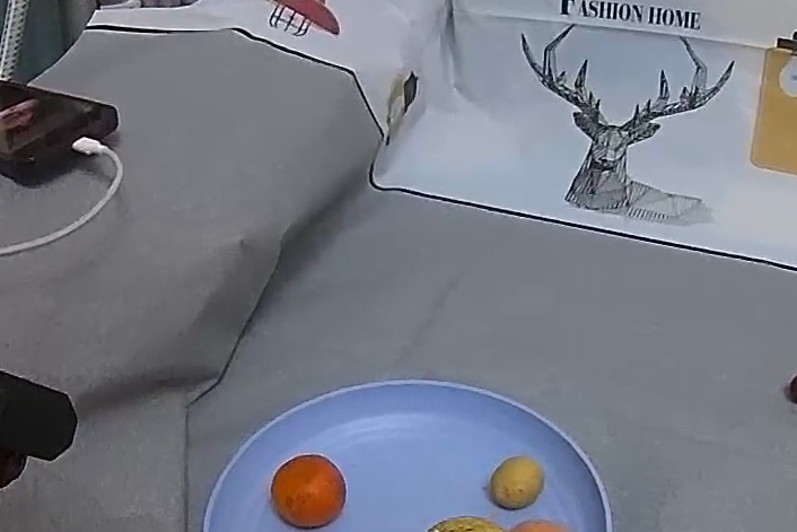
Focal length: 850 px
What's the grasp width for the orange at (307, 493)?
About 3.8 centimeters.
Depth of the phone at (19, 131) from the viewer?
About 43.8 centimeters.
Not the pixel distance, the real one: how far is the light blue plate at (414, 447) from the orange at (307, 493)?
About 7.7 centimeters.
